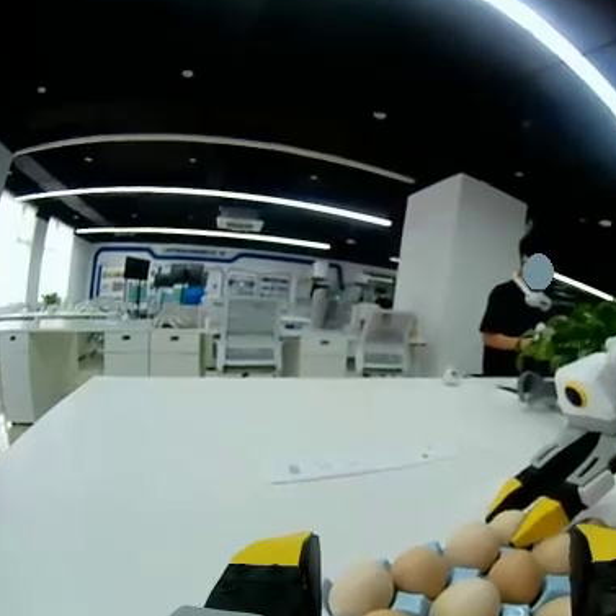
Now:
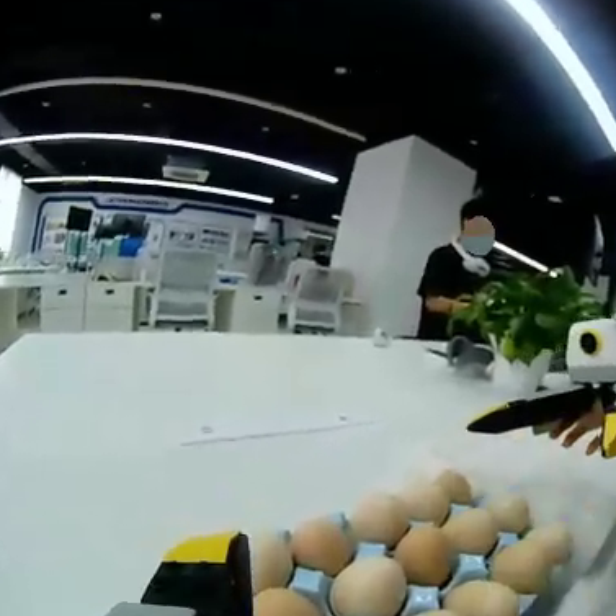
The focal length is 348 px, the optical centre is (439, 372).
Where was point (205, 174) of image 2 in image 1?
[259, 223]
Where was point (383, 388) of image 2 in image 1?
[459, 426]
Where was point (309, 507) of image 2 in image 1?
[400, 539]
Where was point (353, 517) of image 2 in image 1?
[447, 545]
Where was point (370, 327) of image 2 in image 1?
[437, 367]
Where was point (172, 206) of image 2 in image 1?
[229, 255]
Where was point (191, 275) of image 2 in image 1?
[256, 321]
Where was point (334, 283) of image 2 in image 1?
[398, 325]
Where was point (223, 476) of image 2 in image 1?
[312, 512]
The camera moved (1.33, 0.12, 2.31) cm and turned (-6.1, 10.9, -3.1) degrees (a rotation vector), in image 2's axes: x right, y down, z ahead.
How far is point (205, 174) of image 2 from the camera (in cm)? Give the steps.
Same point in image 1: (259, 223)
Lens distortion: too large to triangulate
Estimated depth ≈ 419.9 cm
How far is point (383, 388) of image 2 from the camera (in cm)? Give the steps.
Same point in image 1: (459, 426)
Lens distortion: small
Without the rotation = (459, 426) rotated by (6.1, -10.9, 3.1) degrees = (391, 388)
Shift in x = 391 − 383 = 8 px, too small to triangulate
Estimated depth ≈ 67.3 cm
